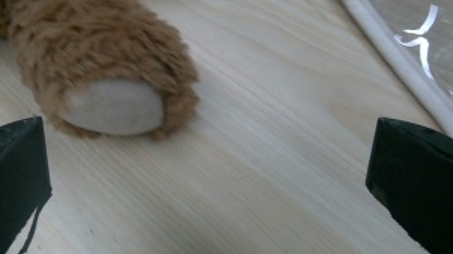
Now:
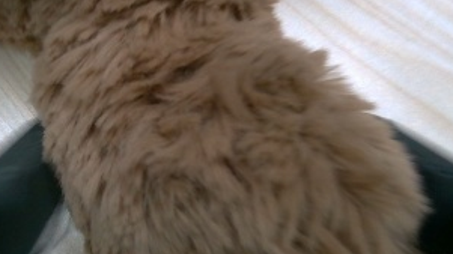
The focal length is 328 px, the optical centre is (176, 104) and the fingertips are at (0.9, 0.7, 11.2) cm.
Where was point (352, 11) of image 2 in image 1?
out of view
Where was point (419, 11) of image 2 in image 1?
out of view
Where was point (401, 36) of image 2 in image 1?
[236, 5]
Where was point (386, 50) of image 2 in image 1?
[228, 13]
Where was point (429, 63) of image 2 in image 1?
[253, 17]
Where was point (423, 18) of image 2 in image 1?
out of view
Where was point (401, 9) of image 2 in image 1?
out of view
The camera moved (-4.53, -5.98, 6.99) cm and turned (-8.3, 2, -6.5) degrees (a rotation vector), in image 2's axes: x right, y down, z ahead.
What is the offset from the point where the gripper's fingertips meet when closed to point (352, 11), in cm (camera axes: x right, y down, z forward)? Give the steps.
Match in image 1: out of view, so can't triangulate
Depth by eye: about 12.5 cm
Right of the camera = (x - centre x) * depth / focal length = (352 - 176) * 12.5 / 328 = 6.7 cm
Down from the camera = (y - centre y) * depth / focal length = (11 - 104) * 12.5 / 328 = -3.5 cm
Offset = (right, down, depth) - fingertips = (6.7, -3.5, 12.5) - (0.9, 0.7, 11.2) = (5.8, -4.2, 1.3) cm
Between the fingers? no
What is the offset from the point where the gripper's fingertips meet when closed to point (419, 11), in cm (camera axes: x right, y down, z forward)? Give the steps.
Match in image 1: out of view, so can't triangulate
Depth by eye: about 12.5 cm
Right of the camera = (x - centre x) * depth / focal length = (419 - 176) * 12.5 / 328 = 9.3 cm
Down from the camera = (y - centre y) * depth / focal length = (11 - 104) * 12.5 / 328 = -3.5 cm
Offset = (right, down, depth) - fingertips = (9.3, -3.5, 12.5) - (0.9, 0.7, 11.2) = (8.4, -4.2, 1.3) cm
Between the fingers? no
